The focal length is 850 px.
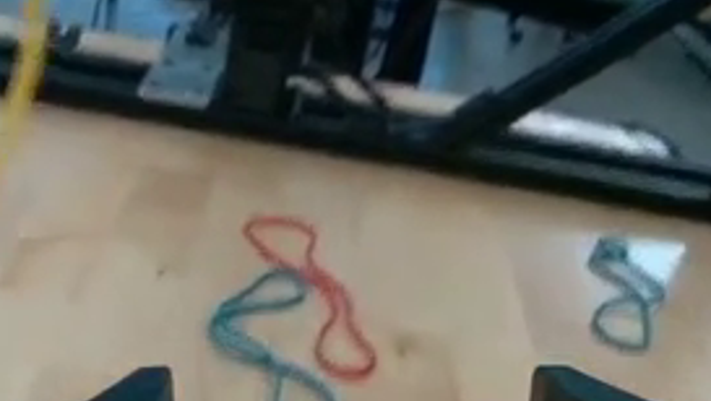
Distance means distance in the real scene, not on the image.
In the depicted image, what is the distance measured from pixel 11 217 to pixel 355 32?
0.715 m

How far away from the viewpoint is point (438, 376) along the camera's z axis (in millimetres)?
407

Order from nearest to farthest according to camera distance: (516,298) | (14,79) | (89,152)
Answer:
(516,298) → (89,152) → (14,79)

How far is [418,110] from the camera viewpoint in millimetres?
660

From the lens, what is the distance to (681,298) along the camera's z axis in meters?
0.531

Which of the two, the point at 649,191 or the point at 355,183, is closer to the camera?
the point at 355,183

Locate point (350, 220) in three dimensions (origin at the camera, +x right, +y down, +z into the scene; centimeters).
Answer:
(-0.5, 1.3, 53.0)

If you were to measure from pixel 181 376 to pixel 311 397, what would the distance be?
0.059 m

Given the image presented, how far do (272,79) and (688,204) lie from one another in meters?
0.314

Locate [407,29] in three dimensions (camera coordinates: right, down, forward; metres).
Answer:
(0.083, -0.285, 1.471)

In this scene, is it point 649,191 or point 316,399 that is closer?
point 316,399

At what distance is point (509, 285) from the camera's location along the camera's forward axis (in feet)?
1.643

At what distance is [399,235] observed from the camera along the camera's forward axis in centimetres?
52.6

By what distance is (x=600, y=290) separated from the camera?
0.517 m

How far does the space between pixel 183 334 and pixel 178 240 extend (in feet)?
0.288

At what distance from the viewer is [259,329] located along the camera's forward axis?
40.8 cm

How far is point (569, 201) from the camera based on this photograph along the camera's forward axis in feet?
2.049

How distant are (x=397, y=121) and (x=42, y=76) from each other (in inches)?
10.23

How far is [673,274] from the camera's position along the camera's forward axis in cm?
55.5

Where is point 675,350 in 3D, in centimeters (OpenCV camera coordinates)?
(17.4, 8.3, 47.3)

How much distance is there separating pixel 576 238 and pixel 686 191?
0.407 feet

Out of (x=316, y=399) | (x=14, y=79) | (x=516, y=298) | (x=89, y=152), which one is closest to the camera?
(x=316, y=399)

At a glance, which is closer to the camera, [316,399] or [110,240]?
[316,399]
